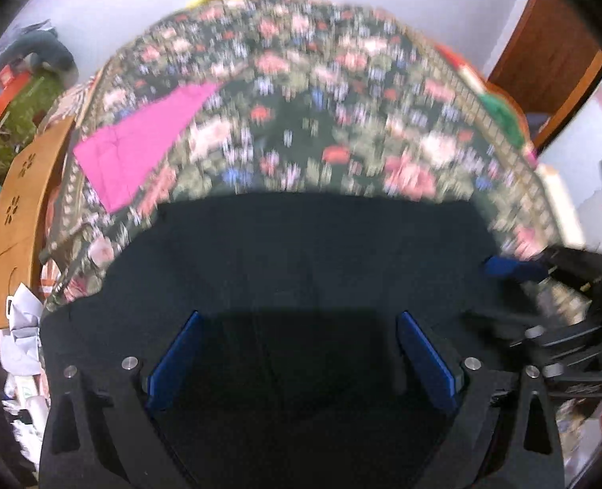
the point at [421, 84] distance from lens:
0.30 metres.
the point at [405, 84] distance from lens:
0.30 metres.
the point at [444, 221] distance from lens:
0.16 metres.
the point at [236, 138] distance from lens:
0.21 metres.
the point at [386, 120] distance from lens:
0.25 metres.
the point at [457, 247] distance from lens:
0.15 metres.
